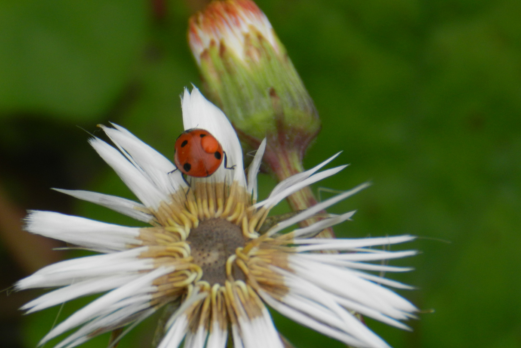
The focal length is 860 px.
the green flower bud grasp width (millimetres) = 11
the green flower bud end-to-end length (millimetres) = 22
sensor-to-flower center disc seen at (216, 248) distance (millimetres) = 96
